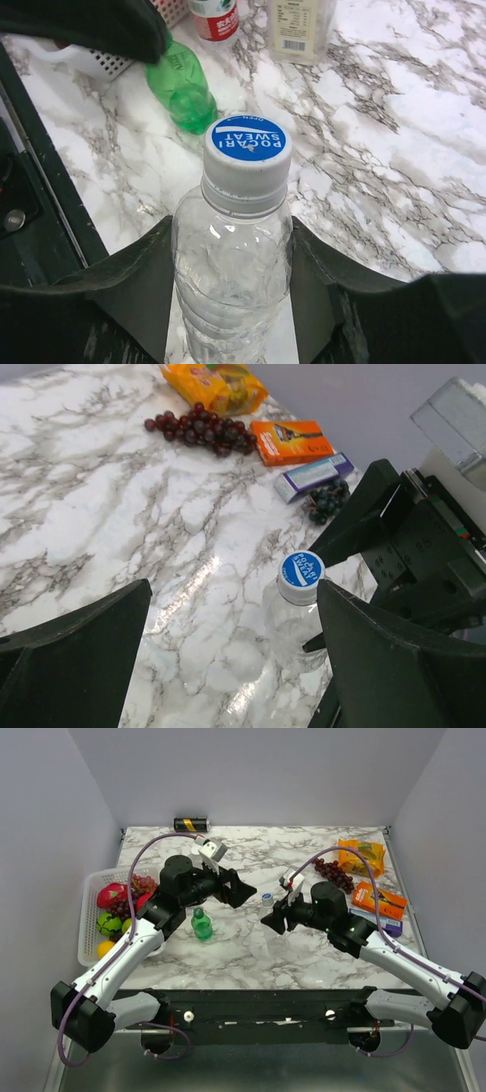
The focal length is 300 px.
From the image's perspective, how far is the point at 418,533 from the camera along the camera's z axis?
0.180 meters

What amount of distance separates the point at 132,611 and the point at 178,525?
1.162 feet

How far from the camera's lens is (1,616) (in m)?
0.340

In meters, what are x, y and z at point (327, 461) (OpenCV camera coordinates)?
(0.171, -0.183, 0.613)

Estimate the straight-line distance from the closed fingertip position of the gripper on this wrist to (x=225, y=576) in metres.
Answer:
0.314

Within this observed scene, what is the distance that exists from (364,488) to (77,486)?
418 mm

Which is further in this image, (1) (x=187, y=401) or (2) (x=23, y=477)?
(1) (x=187, y=401)

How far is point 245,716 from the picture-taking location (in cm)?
38.1

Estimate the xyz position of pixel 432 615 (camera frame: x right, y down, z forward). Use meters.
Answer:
(0.104, 0.037, 0.164)

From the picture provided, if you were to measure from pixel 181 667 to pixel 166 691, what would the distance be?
1.25 inches

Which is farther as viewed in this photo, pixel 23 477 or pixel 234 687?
pixel 23 477

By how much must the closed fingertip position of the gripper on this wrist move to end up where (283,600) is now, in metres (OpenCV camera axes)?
(0.033, 0.016, 0.056)

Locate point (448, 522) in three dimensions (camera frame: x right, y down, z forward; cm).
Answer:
(11.0, -1.5, 16.0)

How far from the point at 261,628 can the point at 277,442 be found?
0.379 m

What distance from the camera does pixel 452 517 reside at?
16.2cm

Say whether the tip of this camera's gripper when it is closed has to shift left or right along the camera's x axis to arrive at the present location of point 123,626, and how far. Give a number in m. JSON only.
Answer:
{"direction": "left", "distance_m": 0.042}

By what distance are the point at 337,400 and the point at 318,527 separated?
329 millimetres

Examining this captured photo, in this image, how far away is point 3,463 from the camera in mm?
421

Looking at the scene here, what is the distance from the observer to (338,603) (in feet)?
0.384

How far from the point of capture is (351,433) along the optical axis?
0.706 meters

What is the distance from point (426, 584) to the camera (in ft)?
0.537

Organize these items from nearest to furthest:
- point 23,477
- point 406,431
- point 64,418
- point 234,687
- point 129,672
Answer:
1. point 129,672
2. point 234,687
3. point 23,477
4. point 64,418
5. point 406,431

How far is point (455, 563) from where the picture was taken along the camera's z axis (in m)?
0.150

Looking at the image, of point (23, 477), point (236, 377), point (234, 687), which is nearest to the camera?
point (234, 687)

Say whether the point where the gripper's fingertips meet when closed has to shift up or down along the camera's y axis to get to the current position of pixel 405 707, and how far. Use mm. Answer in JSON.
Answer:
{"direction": "down", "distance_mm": 19}

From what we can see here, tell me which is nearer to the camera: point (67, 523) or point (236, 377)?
point (67, 523)

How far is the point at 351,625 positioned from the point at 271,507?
0.465 m
